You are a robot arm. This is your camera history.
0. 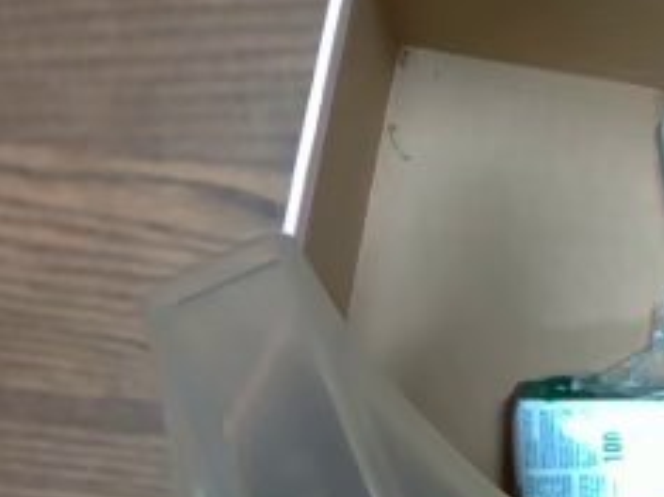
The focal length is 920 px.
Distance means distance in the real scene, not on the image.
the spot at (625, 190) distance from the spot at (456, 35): 0.069 m
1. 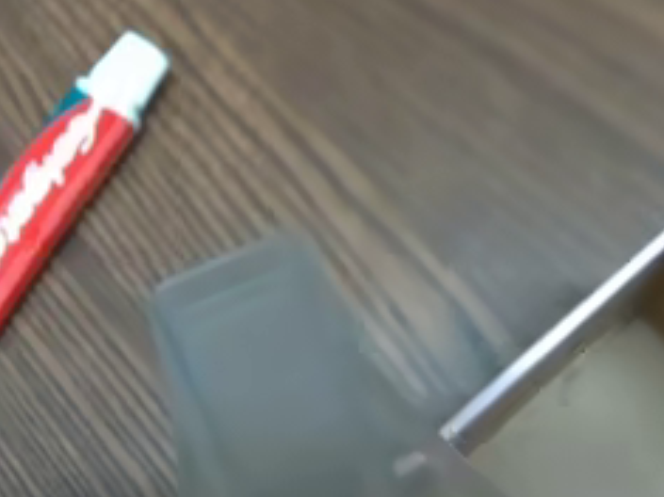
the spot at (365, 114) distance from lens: 0.285 m
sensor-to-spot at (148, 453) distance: 0.263 m
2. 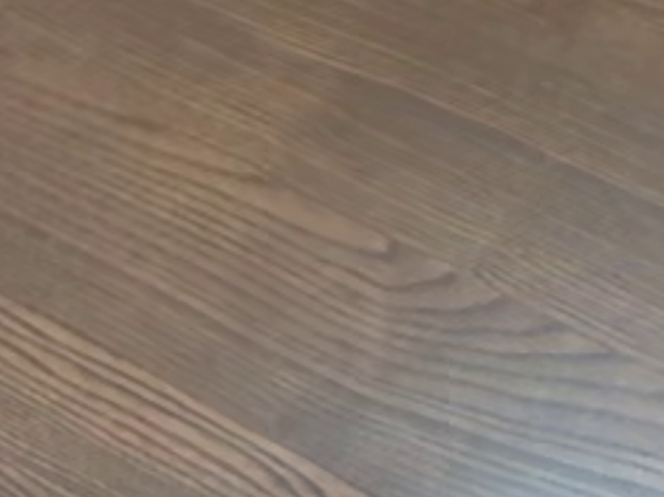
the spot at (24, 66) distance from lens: 0.555 m
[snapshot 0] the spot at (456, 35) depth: 0.256 m
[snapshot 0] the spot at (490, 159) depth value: 0.272 m
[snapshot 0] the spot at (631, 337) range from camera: 0.263 m
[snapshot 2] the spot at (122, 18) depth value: 0.565 m
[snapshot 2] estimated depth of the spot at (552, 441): 0.453 m
